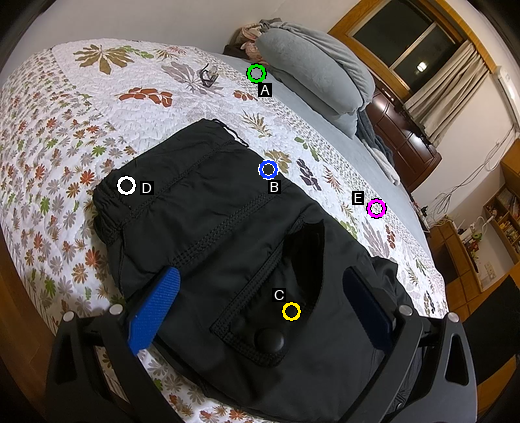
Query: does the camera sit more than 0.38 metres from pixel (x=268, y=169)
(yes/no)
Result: No.
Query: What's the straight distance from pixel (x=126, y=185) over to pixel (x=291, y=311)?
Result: The distance is about 0.135 metres.
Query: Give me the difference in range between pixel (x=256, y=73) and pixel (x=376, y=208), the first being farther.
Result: Pixel (x=256, y=73) is 0.153 metres farther back.
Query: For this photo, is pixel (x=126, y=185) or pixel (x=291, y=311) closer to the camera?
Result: Pixel (x=126, y=185) is nearer.
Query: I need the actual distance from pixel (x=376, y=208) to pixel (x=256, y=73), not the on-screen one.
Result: Just about 0.762 metres.
